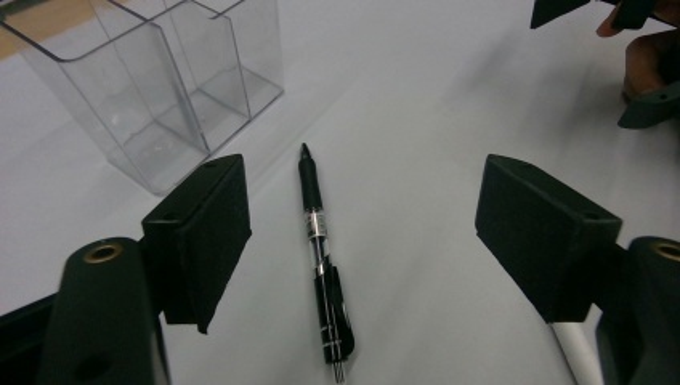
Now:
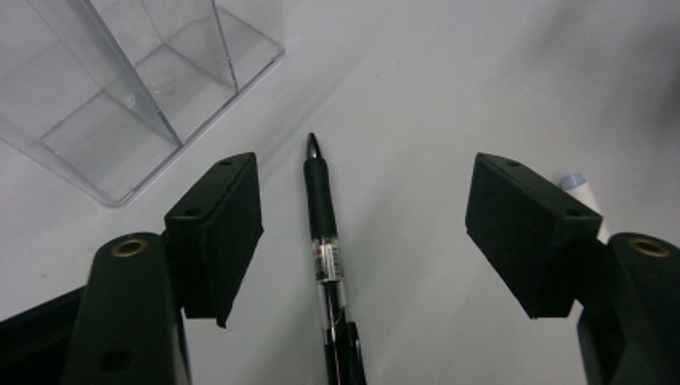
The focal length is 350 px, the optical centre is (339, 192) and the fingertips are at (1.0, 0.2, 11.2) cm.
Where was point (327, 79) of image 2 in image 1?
[316, 109]
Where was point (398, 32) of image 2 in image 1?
[369, 76]
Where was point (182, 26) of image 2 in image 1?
[213, 75]
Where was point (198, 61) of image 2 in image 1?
[222, 99]
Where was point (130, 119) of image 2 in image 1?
[174, 138]
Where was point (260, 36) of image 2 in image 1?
[266, 82]
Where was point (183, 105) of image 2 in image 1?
[211, 128]
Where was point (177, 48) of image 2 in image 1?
[208, 91]
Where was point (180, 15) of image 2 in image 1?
[214, 66]
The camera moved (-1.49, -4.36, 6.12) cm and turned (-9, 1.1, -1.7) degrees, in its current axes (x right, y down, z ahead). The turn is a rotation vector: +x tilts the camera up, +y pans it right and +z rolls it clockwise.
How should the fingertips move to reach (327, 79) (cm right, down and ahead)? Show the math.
Match in image 1: (316, 109)
Lens distortion: small
With the camera's turn undone = (316, 109) rotated by (9, -1.1, 1.7) degrees = (311, 47)
Shift in y = 47 - 79 = -32 px
Pixels from centre = 47 - 192 = -145 px
Depth = (focal length * move down - pixels from centre * move ahead) / shift = (350 * (-4.36) - (-145) * 6.12) / (-32) = (-1526 - (-887.4)) / (-32) = -638.6 / (-32) = 20.0 cm
Right of the camera = (x - centre x) * depth / focal length = (327 - 339) * 20.0 / 350 = -0.7 cm
Down from the camera = (y - centre y) * depth / focal length = (79 - 192) * 20.0 / 350 = -6.5 cm
Offset = (right, down, depth) - fingertips = (-0.7, -6.5, 20.0) - (1.0, 0.2, 11.2) = (-1.7, -6.7, 8.8) cm
Would the fingertips close on that exact spot? no
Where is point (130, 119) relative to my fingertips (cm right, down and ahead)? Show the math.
Match in image 1: (174, 138)
Lens distortion: small
With the camera's turn undone = (174, 138) rotated by (9, -1.1, 1.7) degrees = (162, 74)
Shift in y = 74 - 119 = -45 px
Pixels from centre = 74 - 192 = -118 px
Depth = (focal length * move down - pixels from centre * move ahead) / shift = (350 * (-4.36) - (-118) * 6.12) / (-45) = (-1526 - (-722.16)) / (-45) = -803.84 / (-45) = 17.9 cm
Right of the camera ~ -10.8 cm
Down from the camera ~ -3.8 cm
Offset = (right, down, depth) - fingertips = (-10.8, -3.8, 17.9) - (1.0, 0.2, 11.2) = (-11.8, -4.0, 6.7) cm
Would the fingertips close on that exact spot? no
